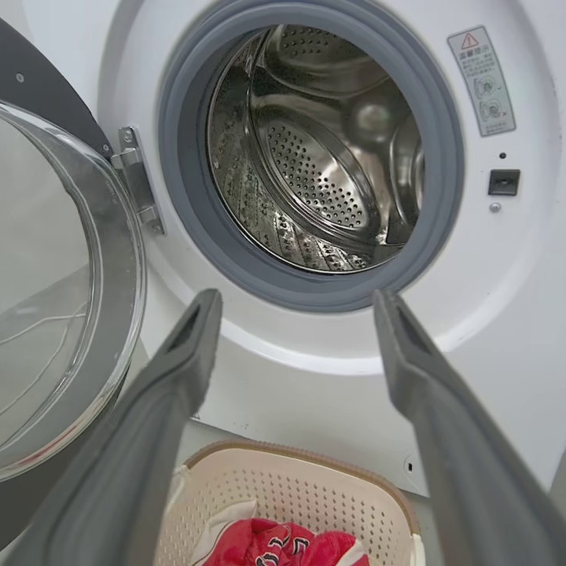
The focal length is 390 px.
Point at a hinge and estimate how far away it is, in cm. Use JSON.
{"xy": [126, 159], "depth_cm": 47.6}
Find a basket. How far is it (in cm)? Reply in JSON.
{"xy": [315, 492], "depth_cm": 51.8}
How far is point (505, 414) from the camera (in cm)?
41.9
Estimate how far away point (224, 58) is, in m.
0.416
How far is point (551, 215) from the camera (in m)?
0.305
